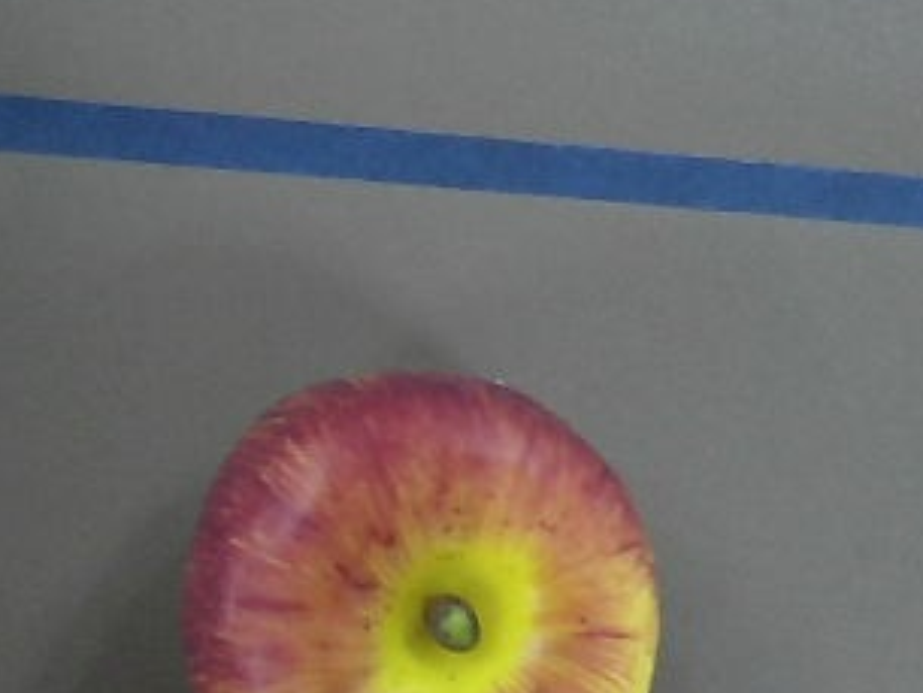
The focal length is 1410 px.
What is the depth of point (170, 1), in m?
0.24
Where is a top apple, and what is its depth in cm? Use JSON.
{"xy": [422, 621], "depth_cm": 18.8}
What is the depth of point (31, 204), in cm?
23.7
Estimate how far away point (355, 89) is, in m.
0.24
